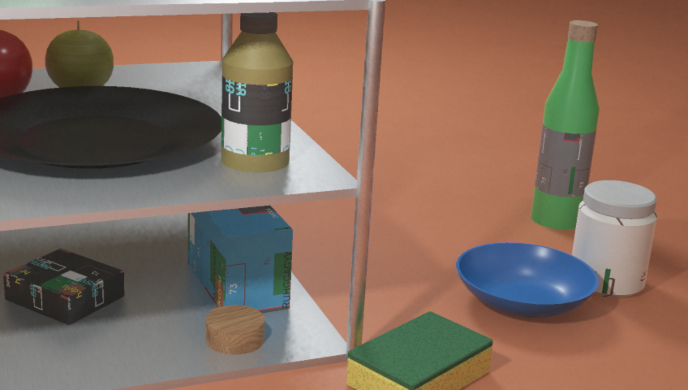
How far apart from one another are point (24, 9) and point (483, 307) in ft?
1.709

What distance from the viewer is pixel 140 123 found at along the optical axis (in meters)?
0.965

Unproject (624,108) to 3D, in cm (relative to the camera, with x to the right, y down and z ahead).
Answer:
(44.6, -13.8, 169.0)

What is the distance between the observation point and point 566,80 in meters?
1.163

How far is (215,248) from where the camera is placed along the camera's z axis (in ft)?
3.146

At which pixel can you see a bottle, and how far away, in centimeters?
(256, 97), 85.0 centimeters

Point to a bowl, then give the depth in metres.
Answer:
(526,279), 1.070 metres

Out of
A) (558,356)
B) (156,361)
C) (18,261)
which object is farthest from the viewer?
(18,261)

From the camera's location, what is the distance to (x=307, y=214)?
121.2cm

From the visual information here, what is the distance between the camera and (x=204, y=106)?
0.974 m

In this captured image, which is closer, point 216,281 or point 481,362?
point 481,362

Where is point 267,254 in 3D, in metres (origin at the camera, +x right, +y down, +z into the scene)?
(-0.068, 0.053, 0.947)

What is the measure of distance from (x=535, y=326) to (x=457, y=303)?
79mm

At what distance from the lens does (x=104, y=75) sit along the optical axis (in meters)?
1.039

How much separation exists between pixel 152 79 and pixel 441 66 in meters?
0.854

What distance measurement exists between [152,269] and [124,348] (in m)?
0.155

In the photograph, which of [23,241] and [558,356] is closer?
[558,356]

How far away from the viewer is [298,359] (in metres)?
0.895

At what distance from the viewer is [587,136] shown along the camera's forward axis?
1173 mm
